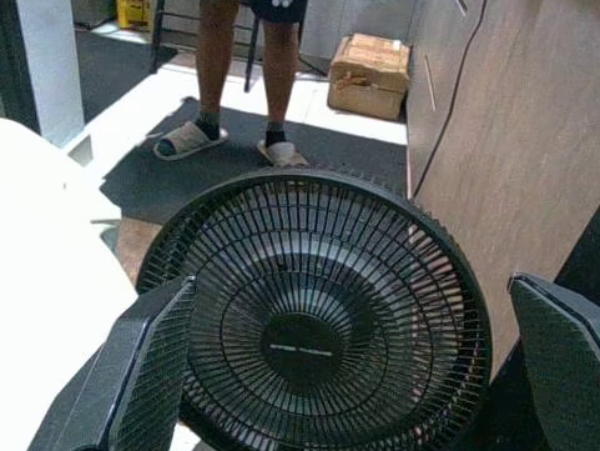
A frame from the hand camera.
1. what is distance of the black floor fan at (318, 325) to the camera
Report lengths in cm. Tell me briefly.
Around 47.7 centimeters.
